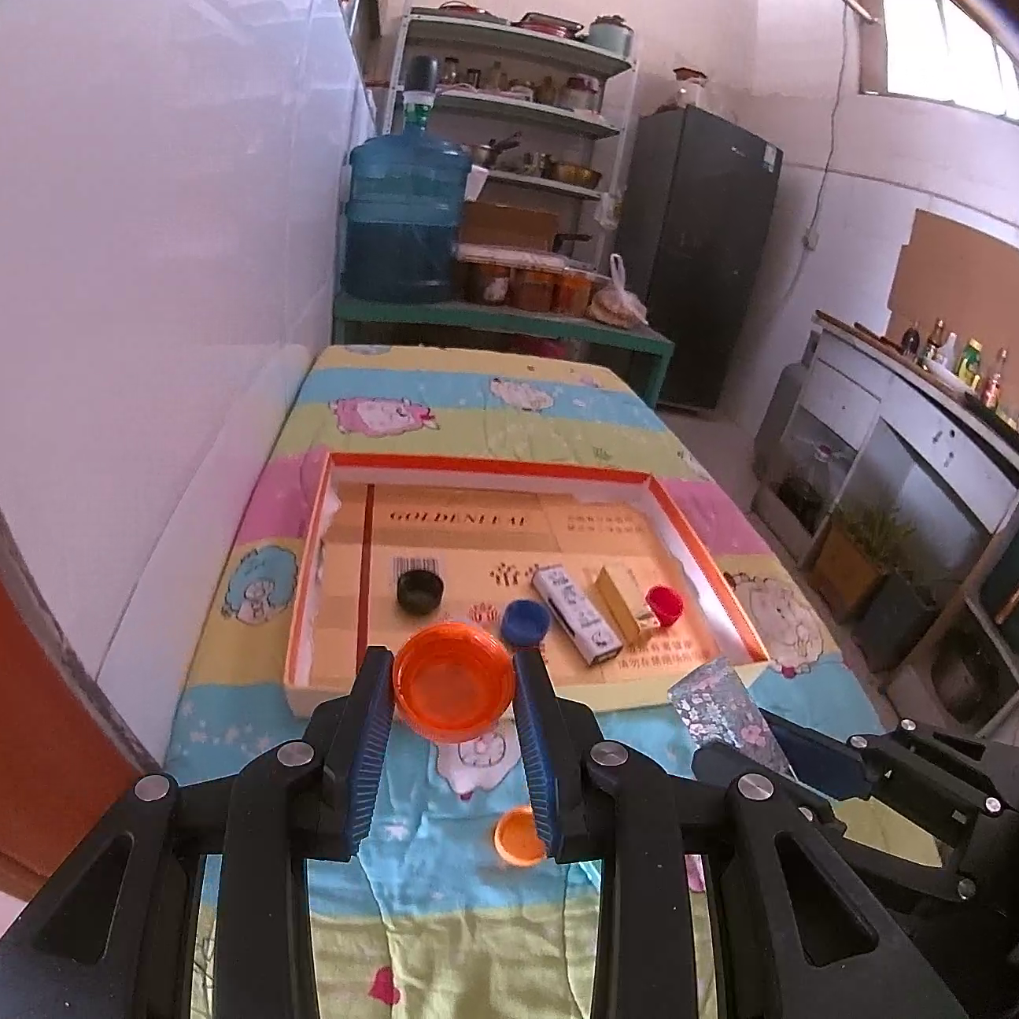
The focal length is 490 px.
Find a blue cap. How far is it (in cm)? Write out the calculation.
Pixel: (524, 622)
Edge pixels: (502, 618), (547, 633)
Apparent size = √((547 − 502)² + (633 − 618)²) = 47 px
Physical size ≈ 3.0 cm
Distance = focal length × physical size / apparent size = 490 × 3.0 / 47 = 31.3 cm
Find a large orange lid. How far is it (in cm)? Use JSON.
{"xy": [454, 682], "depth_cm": 12.2}
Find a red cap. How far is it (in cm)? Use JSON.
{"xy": [665, 603], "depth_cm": 33.5}
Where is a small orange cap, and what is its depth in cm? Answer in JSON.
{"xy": [515, 837], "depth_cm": 20.1}
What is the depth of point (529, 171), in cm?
162.0
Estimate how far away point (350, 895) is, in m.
0.172
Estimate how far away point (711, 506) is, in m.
0.479
